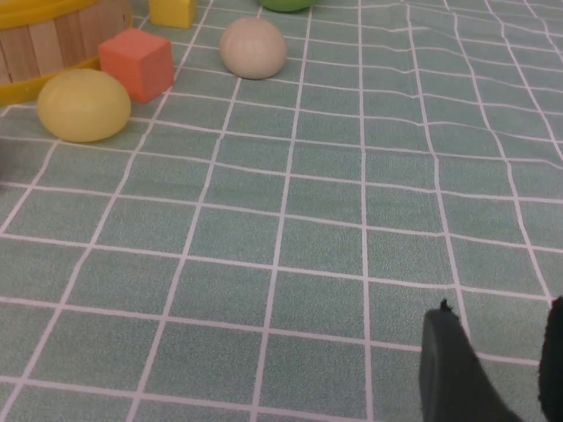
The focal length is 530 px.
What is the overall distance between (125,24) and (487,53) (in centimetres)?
30.9

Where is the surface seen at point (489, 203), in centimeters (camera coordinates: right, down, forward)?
(12.7, -0.5, 32.3)

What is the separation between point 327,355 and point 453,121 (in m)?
0.224

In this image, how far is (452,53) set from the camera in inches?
18.59

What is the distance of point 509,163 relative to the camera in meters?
0.355

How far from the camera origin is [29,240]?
0.287 meters

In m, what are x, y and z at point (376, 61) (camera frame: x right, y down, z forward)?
(0.081, -0.127, 0.454)

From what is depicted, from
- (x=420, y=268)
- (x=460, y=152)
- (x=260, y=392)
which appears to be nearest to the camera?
(x=260, y=392)

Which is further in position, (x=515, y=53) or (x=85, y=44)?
(x=515, y=53)

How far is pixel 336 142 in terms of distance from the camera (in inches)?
14.34

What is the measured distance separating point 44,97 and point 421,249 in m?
0.244

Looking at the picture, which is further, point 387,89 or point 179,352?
point 387,89

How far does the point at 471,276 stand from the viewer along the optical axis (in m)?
0.279

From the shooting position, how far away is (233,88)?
0.410 metres

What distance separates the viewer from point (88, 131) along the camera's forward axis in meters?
0.332

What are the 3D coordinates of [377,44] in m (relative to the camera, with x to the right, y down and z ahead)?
(0.087, -0.150, 0.479)

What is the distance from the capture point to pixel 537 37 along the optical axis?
1.657ft

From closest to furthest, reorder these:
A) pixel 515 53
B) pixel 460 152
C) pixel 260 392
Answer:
pixel 260 392 < pixel 460 152 < pixel 515 53

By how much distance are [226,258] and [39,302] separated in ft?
0.302

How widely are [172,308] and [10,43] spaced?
0.692 feet

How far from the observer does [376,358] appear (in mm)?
241

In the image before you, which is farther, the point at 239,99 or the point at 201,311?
the point at 239,99

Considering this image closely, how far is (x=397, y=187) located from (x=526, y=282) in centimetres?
9.3
